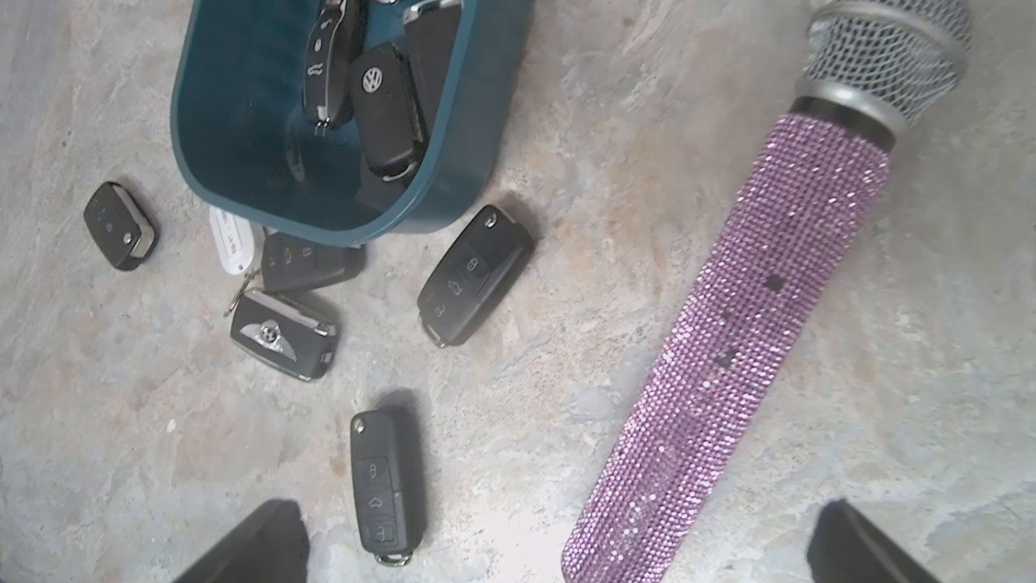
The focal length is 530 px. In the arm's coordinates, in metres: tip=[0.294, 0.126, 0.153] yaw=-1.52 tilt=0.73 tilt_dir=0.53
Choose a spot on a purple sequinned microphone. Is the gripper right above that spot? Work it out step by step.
Purple sequinned microphone: pixel (891, 31)
Going straight down, the gripper lands at: (668, 416)
Offset right in the image ~ 0.076 m
Offset up in the image ~ 0.115 m
Image right, in the arm's axes = (cos(yaw), sin(yaw)) = (cos(-1.52), sin(-1.52)) = (0.051, -0.999)
Image up, in the arm's axes = (-sin(yaw), cos(yaw)) = (0.999, 0.051)
Move = offset right * image right + offset up * image up = 0.076 * (0.051, -0.999) + 0.115 * (0.999, 0.051) = (0.119, -0.070) m
Goal = tip + move = (0.294, 0.126) + (0.119, -0.070) = (0.413, 0.056) m
Length of the move = sqrt(0.119**2 + (-0.070)**2) = 0.138 m
Lined up (within 0.02 m)? 0.138 >= 0.02, so no
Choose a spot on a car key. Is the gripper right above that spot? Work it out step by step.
Car key: pixel (488, 254)
Going straight down, the gripper lands at: (668, 416)
Offset right in the image ~ -0.086 m
Offset up in the image ~ 0.058 m
Image right, in the arm's axes = (cos(yaw), sin(yaw)) = (cos(-1.52), sin(-1.52)) = (0.051, -0.999)
Image up, in the arm's axes = (-sin(yaw), cos(yaw)) = (0.999, 0.051)
Move = offset right * image right + offset up * image up = -0.086 * (0.051, -0.999) + 0.058 * (0.999, 0.051) = (0.054, 0.089) m
Goal = tip + move = (0.294, 0.126) + (0.054, 0.089) = (0.348, 0.215) m
Length of the move = sqrt(0.054**2 + 0.089**2) = 0.104 m
Lined up (within 0.02 m)? 0.104 >= 0.02, so no
